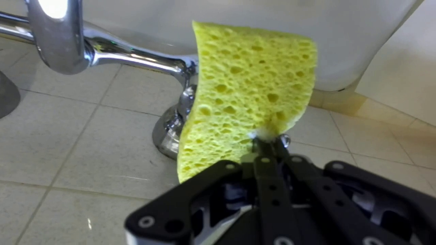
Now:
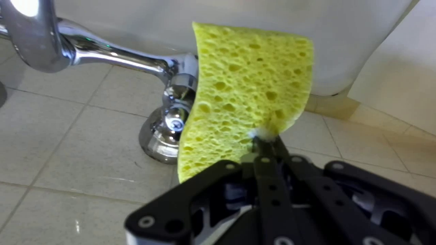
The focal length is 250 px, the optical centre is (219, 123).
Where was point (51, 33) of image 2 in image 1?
[77, 36]
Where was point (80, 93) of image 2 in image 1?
[91, 93]
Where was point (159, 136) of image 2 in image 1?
[173, 134]
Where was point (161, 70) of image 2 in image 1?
[179, 70]
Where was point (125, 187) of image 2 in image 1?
[142, 185]
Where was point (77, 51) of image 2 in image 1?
[96, 52]
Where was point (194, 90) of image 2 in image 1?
hidden
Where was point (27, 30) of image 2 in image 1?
[51, 33]
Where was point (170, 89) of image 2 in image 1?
[189, 89]
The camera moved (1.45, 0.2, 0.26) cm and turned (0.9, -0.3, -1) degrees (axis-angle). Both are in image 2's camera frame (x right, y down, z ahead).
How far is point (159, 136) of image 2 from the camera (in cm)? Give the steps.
Same point in image 1: (173, 134)
Lens distortion: small
Without the rotation = (173, 134) rotated by (-0.9, 0.3, 1) degrees = (174, 137)
Shift in x = 174 - 159 = 15 px
Pixels from centre = 174 - 219 = -45 px
Depth = (focal length * move right - pixels from centre * move ahead) / shift = (250 * 1.45 - (-45) * 0.26) / 15 = (362.5 - (-11.7)) / 15 = 374.2 / 15 = 24.9 cm
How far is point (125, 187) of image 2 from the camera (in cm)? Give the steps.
Same point in image 1: (142, 185)
Lens distortion: small
Without the rotation = (142, 185) rotated by (-0.9, 0.3, 1) degrees = (142, 188)
Shift in x = 142 - 125 = 17 px
Pixels from centre = 142 - 219 = -77 px
Depth = (focal length * move right - pixels from centre * move ahead) / shift = (250 * 1.45 - (-77) * 0.26) / 17 = (362.5 - (-20.02)) / 17 = 382.52 / 17 = 22.5 cm
